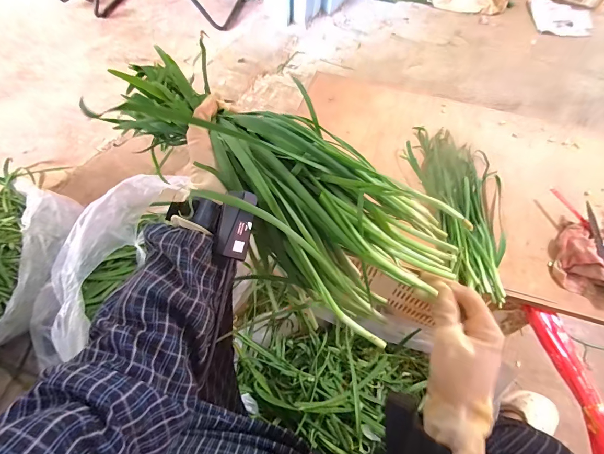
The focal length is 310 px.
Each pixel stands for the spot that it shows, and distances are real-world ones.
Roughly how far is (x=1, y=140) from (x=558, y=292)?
1695mm

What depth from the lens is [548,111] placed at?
1435 mm

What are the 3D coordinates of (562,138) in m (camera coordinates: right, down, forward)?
(0.698, -0.236, 0.838)

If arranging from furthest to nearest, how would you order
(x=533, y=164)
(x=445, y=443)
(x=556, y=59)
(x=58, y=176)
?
(x=556, y=59)
(x=58, y=176)
(x=533, y=164)
(x=445, y=443)

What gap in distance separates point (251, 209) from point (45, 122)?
1324 millimetres

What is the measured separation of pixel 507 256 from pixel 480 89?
1292 mm

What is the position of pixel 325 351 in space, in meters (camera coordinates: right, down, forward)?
(0.050, 0.267, 0.670)

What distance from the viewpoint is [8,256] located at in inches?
29.87

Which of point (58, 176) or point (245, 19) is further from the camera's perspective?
point (245, 19)

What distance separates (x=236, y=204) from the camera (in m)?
0.316

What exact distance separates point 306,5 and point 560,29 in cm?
154.5

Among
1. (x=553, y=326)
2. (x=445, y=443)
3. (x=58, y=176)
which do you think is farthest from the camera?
(x=58, y=176)

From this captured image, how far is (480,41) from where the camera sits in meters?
1.793

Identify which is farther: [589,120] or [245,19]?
[245,19]

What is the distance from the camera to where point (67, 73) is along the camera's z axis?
1.410 metres

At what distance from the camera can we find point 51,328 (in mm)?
708

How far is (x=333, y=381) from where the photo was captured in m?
0.641

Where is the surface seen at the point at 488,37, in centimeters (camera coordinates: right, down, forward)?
(108.6, -110.4, 182.4)

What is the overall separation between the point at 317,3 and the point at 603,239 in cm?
181.3

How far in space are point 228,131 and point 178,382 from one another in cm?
26.0

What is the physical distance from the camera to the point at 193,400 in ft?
0.949

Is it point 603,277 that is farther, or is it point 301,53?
point 301,53

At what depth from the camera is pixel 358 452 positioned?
569mm
